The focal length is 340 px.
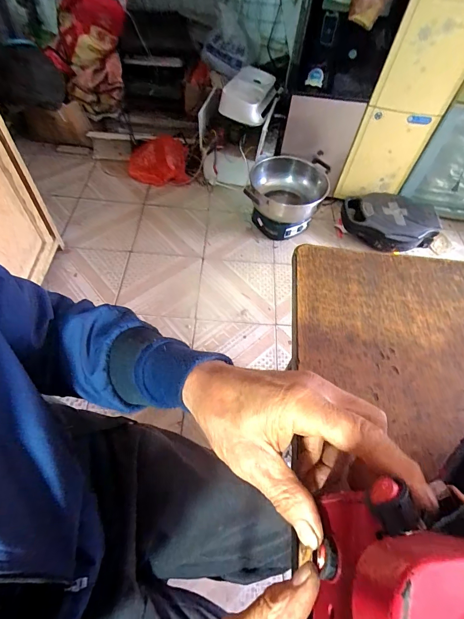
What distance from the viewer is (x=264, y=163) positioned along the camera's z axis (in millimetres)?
1498

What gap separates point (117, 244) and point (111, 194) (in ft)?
1.18

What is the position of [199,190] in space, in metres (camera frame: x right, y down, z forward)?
(-0.163, -0.589, 1.665)

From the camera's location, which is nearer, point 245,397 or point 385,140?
point 245,397

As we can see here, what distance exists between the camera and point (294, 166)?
1.49 m

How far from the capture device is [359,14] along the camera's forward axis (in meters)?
1.06

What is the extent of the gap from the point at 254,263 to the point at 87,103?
121.0 cm

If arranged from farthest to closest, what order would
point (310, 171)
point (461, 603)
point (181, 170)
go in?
point (181, 170)
point (310, 171)
point (461, 603)

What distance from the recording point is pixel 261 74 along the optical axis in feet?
5.09

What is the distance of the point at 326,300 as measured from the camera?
338 mm

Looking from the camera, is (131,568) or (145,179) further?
(145,179)

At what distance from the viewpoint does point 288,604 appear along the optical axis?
0.592ft

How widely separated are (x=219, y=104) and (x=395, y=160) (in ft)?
2.66

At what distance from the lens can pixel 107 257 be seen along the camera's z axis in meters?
1.40

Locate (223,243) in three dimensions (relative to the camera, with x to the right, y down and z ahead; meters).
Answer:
(-0.036, -0.289, 1.475)

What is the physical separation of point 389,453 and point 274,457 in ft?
0.23

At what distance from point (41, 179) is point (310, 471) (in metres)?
1.99

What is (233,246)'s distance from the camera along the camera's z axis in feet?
4.83

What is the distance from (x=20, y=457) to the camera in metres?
0.26

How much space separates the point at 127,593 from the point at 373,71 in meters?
2.02

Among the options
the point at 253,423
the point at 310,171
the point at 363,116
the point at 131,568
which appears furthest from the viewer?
the point at 310,171

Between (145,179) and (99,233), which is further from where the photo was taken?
(145,179)

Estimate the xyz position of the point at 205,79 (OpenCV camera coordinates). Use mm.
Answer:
(-132, -1164, 1698)
